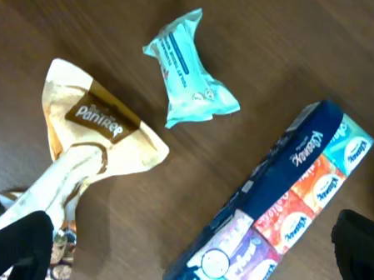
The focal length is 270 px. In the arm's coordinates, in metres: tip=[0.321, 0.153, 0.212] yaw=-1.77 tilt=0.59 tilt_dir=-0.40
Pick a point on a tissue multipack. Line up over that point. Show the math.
Tissue multipack: pixel (286, 205)
Going straight down, the gripper lands at: (176, 181)
Offset right in the image ≈ 0.109 m
Offset up in the image ≈ -0.020 m
Image right, in the arm's axes = (cos(yaw), sin(yaw)) = (cos(-1.77), sin(-1.77)) = (-0.198, -0.980)
Image up, in the arm's axes = (-sin(yaw), cos(yaw)) = (0.980, -0.198)
Move = offset right * image right + offset up * image up = 0.109 * (-0.198, -0.980) + (-0.020) * (0.980, -0.198) = (-0.041, -0.103) m
New position = tip + move = (0.321, 0.153) + (-0.041, -0.103) = (0.280, 0.050) m
Length of the move = sqrt((-0.041)^2 + (-0.103)^2) = 0.111 m
Lined up already (within 0.02 m)? 0.111 >= 0.02, so no
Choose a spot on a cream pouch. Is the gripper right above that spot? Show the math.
Cream pouch: pixel (95, 130)
Going straight down, the gripper lands at: (176, 181)
Offset right in the image ≈ -0.084 m
Offset up in the image ≈ 0.053 m
Image right, in the arm's axes = (cos(yaw), sin(yaw)) = (cos(-1.77), sin(-1.77)) = (-0.198, -0.980)
Image up, in the arm's axes = (-sin(yaw), cos(yaw)) = (0.980, -0.198)
Move = offset right * image right + offset up * image up = -0.084 * (-0.198, -0.980) + 0.053 * (0.980, -0.198) = (0.069, 0.072) m
New position = tip + move = (0.321, 0.153) + (0.069, 0.072) = (0.390, 0.225) m
Length of the move = sqrt(0.069^2 + 0.072^2) = 0.100 m
Lined up (within 0.02 m)? 0.100 >= 0.02, so no
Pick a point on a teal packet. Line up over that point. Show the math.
Teal packet: pixel (189, 67)
Going straight down, the gripper lands at: (176, 181)
Offset right in the image ≈ 0.008 m
Offset up in the image ≈ 0.120 m
Image right, in the arm's axes = (cos(yaw), sin(yaw)) = (cos(-1.77), sin(-1.77)) = (-0.198, -0.980)
Image up, in the arm's axes = (-sin(yaw), cos(yaw)) = (0.980, -0.198)
Move = offset right * image right + offset up * image up = 0.008 * (-0.198, -0.980) + 0.120 * (0.980, -0.198) = (0.116, -0.032) m
New position = tip + move = (0.321, 0.153) + (0.116, -0.032) = (0.437, 0.121) m
Length of the move = sqrt(0.116^2 + (-0.032)^2) = 0.120 m
Lined up already (within 0.02 m)? 0.120 >= 0.02, so no
